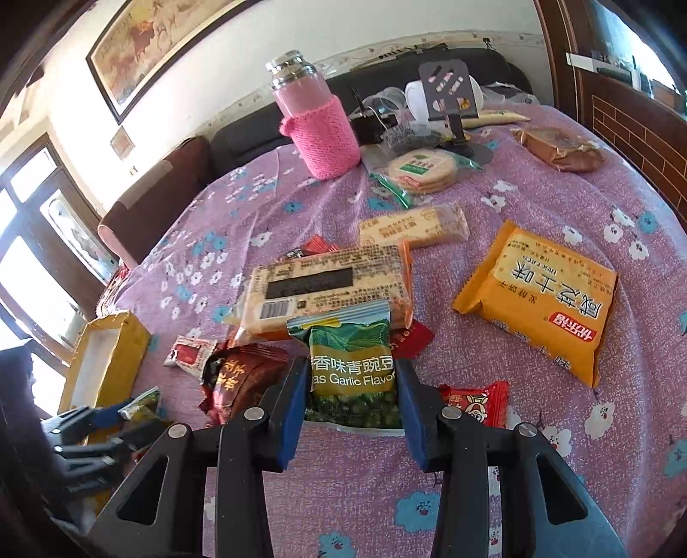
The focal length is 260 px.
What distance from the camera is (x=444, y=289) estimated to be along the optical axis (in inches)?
6.48

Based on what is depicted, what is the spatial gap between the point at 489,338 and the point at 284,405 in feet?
0.381

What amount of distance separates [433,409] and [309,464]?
0.091 m

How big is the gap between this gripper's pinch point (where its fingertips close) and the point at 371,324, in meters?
0.024

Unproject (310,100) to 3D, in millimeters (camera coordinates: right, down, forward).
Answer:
(-49, -236, 254)

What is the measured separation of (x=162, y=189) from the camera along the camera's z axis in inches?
46.19

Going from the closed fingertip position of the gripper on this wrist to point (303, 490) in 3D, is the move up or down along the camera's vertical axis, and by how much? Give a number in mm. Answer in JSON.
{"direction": "down", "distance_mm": 73}

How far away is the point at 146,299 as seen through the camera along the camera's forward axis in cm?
33.3

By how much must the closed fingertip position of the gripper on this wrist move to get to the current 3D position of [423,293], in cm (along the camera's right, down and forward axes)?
(4.8, -3.8, 4.4)

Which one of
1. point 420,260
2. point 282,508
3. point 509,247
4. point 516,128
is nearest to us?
point 282,508

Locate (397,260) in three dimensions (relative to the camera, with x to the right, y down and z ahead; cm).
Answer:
(2.9, -2.2, 16.2)

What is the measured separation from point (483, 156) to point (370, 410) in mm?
292

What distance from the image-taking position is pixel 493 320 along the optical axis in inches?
5.35

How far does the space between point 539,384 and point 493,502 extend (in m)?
0.066

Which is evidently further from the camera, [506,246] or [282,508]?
[506,246]

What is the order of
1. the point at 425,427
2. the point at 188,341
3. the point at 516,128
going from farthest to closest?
the point at 516,128 > the point at 188,341 > the point at 425,427

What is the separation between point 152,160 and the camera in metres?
1.609

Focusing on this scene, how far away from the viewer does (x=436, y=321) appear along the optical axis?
156 mm

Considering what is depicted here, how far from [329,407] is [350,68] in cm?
162.2

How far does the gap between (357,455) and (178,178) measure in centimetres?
177.0

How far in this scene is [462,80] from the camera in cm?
20.5

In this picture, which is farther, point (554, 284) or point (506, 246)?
point (506, 246)

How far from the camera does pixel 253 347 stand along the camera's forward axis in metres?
0.174

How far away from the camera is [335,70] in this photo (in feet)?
3.585

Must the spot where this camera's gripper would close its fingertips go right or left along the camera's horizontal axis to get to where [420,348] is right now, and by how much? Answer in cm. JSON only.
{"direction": "right", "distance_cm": 3.9}

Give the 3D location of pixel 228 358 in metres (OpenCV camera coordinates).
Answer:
(-0.085, 0.044, 0.168)
